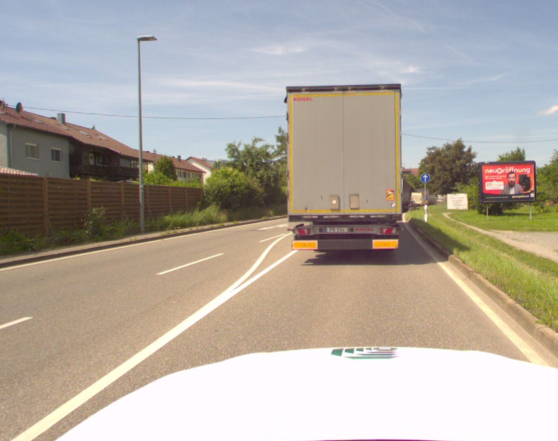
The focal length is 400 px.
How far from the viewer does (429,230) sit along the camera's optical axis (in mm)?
15798

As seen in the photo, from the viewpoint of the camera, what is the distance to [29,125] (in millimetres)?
38264

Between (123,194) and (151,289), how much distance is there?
11142mm

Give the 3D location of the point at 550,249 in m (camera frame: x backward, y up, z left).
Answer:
(-12.24, -1.03, -9.16)

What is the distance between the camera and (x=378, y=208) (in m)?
8.77

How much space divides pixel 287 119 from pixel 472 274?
5.07m

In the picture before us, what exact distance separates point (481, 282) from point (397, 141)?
12.2 feet

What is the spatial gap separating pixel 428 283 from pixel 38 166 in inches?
1564

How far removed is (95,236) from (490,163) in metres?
23.1

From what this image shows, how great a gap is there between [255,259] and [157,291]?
346cm

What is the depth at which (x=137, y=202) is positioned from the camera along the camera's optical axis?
18.6 metres

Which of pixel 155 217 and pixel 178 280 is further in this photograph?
pixel 155 217

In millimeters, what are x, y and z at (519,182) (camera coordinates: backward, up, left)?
(-24830, 2460, -16378)

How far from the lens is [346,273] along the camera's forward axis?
8077 millimetres

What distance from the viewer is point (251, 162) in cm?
3314

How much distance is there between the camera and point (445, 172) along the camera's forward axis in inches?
1863

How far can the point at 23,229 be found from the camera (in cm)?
1319

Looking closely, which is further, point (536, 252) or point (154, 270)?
point (536, 252)

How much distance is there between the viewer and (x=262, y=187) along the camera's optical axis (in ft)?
108

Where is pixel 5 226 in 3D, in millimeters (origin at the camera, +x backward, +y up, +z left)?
(-12685, -95, 7142)

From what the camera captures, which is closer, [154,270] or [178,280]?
[178,280]

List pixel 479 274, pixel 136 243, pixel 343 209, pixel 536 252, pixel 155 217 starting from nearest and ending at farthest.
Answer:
pixel 479 274 → pixel 343 209 → pixel 536 252 → pixel 136 243 → pixel 155 217

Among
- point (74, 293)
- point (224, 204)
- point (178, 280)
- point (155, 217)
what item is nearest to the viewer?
point (74, 293)
